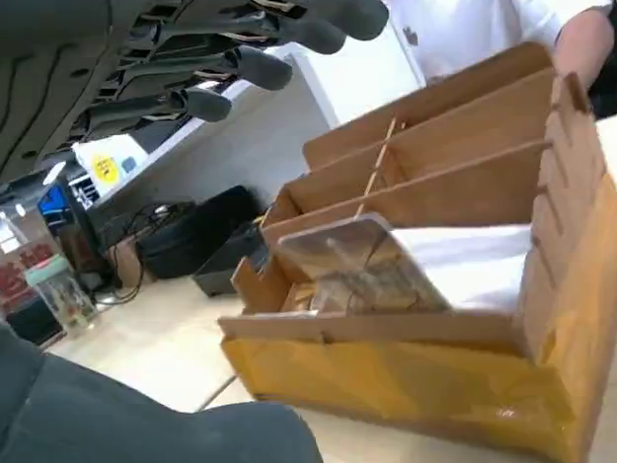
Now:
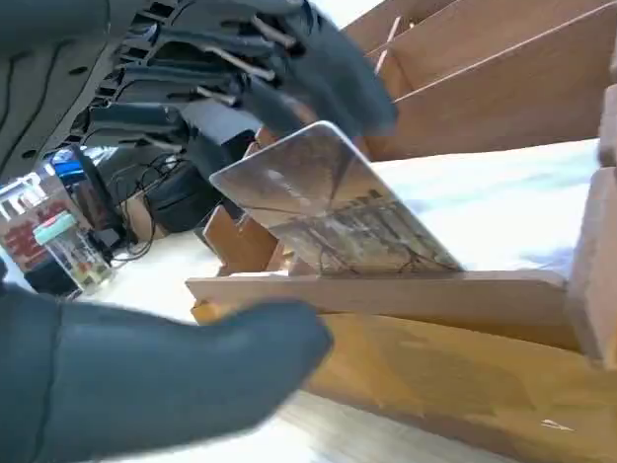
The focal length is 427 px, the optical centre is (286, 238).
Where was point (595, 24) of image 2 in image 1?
[528, 153]
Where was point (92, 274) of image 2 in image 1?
[78, 317]
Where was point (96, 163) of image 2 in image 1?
[85, 208]
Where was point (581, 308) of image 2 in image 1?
[521, 329]
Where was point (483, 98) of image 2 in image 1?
[458, 191]
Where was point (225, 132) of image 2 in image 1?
[215, 188]
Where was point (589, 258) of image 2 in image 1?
[525, 300]
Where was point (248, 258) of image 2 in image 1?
[266, 301]
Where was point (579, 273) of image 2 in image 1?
[520, 310]
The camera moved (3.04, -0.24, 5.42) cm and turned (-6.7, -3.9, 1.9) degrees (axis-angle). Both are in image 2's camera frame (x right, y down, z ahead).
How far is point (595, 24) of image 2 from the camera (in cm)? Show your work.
Match in image 1: (528, 153)
Lens distortion: small
Without the rotation = (528, 153) rotated by (6.7, 3.9, -1.9) degrees = (573, 85)
Parallax in y = 85 − 24 = 61 px
Pixels from centre = 85 − 238 = -153 px
Depth = (focal length × move down − pixels from centre × move ahead) / parallax = (427 × (-0.24) − (-153) × 5.42) / 61 = (-102.48 − (-829.26)) / 61 = 726.78 / 61 = 11.9 cm
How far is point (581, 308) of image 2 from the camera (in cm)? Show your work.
Match in image 1: (521, 329)
Lens distortion: small
Without the rotation = (521, 329) rotated by (6.7, 3.9, -1.9) degrees = (558, 272)
Parallax in y = 272 − 308 = -36 px
Pixels from centre = 272 − 238 = 34 px
Depth = (focal length × move down − pixels from centre × move ahead) / parallax = (427 × (-0.24) − 34 × 5.42) / (-36) = (-102.48 − 184.28) / (-36) = -286.76 / (-36) = 8.0 cm
